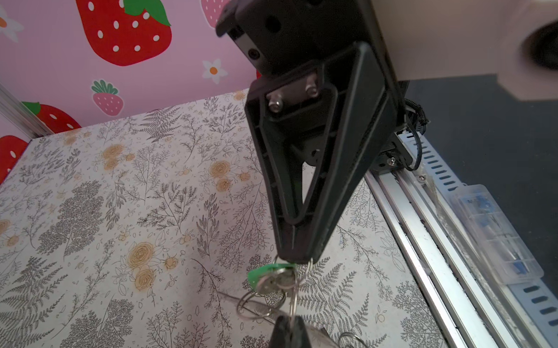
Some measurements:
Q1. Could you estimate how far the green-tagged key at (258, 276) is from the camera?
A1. 0.099 m

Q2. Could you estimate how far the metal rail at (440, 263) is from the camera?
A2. 0.288 m

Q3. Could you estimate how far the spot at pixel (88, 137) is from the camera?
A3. 0.593 m

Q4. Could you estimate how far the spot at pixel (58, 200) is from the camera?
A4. 0.474 m

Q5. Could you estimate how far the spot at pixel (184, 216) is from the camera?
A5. 0.400 m

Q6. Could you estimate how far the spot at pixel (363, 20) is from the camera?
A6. 0.089 m

